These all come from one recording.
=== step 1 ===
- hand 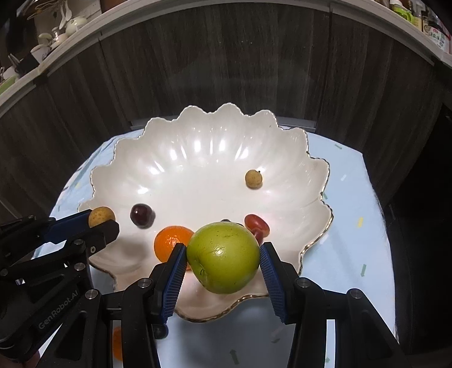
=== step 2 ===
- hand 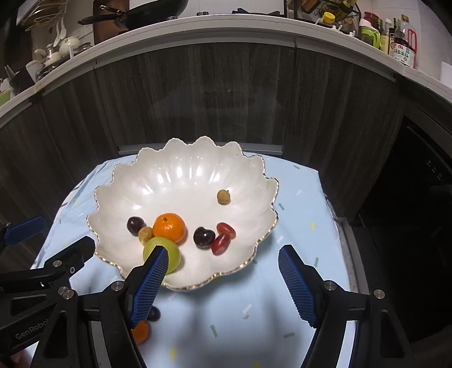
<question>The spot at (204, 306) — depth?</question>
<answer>~19.2 cm</answer>
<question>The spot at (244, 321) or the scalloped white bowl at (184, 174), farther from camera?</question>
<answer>the scalloped white bowl at (184, 174)</answer>
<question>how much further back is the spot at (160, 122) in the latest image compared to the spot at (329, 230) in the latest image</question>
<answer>~28.3 cm</answer>
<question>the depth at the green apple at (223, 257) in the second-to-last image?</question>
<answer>~9.7 cm</answer>
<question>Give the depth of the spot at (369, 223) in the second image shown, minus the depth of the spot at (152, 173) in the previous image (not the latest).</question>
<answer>31.4 cm</answer>
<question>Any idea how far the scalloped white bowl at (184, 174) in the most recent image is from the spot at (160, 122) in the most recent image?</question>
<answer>~28.5 cm</answer>
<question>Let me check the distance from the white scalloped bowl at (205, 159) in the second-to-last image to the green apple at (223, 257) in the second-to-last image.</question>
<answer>~20.7 cm</answer>
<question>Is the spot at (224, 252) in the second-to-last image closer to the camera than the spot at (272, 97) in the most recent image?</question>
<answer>yes</answer>
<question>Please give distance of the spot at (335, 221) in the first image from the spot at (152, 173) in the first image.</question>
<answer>~26.5 cm</answer>
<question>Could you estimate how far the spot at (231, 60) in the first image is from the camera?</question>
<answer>~37.8 cm</answer>
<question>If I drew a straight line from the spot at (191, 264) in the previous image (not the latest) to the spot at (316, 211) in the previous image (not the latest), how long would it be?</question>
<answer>~12.0 cm</answer>
